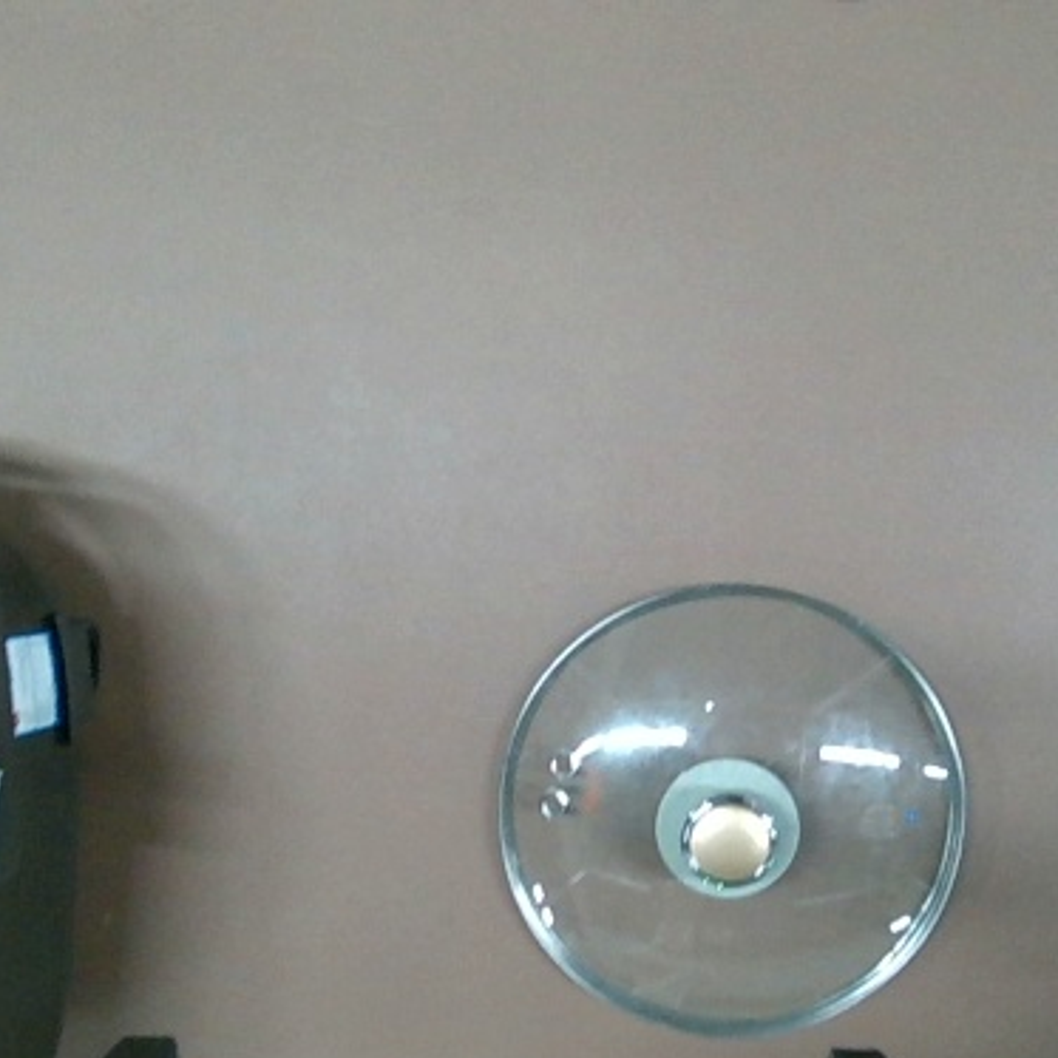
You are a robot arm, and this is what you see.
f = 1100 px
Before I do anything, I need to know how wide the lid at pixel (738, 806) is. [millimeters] about 241mm
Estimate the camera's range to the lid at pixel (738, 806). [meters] about 0.520m
